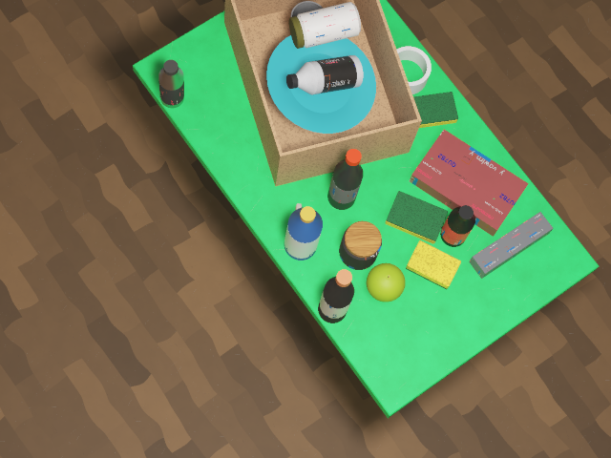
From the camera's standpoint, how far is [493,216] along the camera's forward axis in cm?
274.6

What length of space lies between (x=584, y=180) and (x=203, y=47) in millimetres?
1297

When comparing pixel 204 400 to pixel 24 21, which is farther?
pixel 24 21

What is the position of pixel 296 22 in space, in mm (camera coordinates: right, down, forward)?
(-19, -430, 2729)

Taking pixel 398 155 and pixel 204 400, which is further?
pixel 204 400

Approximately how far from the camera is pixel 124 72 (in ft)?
11.96

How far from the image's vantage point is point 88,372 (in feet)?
11.05

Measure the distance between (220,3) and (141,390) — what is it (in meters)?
1.14

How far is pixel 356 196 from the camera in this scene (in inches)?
107.67

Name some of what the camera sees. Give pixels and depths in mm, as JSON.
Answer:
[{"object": "jar", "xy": [325, 25], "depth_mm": 2731}]

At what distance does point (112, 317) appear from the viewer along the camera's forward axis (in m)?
3.42

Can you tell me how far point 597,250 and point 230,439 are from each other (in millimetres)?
1124

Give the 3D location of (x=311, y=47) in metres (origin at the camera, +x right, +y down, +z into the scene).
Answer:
(0.013, -0.388, 2.803)

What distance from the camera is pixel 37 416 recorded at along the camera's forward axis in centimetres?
332.2

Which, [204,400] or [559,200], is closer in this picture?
[204,400]

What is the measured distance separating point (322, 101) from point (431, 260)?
1.341 feet

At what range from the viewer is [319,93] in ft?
8.96

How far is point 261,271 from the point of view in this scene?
3492mm
